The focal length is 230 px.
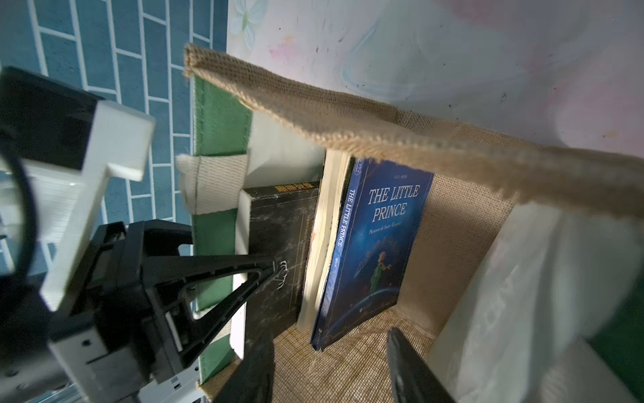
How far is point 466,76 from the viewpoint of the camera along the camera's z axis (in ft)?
0.785

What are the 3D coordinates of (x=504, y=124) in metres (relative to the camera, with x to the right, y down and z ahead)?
(0.182, -0.077, 0.227)

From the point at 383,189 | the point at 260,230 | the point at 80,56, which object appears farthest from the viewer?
the point at 80,56

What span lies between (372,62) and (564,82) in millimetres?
190

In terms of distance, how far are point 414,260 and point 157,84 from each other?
54.2 cm

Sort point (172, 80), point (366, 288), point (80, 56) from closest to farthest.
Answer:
point (366, 288), point (80, 56), point (172, 80)

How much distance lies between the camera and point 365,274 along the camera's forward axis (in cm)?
23.7

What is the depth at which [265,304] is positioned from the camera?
20.2 cm

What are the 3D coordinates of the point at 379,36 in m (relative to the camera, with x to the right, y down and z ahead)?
(0.071, -0.200, 0.285)

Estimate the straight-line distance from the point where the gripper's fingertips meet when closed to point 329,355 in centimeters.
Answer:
16.7

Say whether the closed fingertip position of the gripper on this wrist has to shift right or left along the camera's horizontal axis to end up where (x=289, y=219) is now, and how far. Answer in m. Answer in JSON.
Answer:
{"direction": "left", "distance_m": 0.029}

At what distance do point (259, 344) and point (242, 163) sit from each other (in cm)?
11.2

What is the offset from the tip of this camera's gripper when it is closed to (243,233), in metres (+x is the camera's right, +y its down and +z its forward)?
(-0.061, -0.032, 0.075)

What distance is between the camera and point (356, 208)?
0.190 m

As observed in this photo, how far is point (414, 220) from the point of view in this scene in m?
0.275

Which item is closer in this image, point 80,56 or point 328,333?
point 328,333

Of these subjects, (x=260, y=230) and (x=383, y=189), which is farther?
(x=383, y=189)

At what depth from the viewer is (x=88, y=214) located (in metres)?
0.132

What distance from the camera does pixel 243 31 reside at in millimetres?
427

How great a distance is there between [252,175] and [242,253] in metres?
0.057

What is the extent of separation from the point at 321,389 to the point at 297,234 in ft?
0.434

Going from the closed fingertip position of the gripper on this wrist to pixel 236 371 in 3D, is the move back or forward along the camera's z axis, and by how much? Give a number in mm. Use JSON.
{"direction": "back", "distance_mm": 24}

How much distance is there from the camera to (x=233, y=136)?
14.7 centimetres

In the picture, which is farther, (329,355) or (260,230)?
(329,355)

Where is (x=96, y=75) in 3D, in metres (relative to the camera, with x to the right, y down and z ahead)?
(-0.373, -0.202, 0.372)

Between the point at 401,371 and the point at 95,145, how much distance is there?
0.588ft

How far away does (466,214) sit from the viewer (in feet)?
0.843
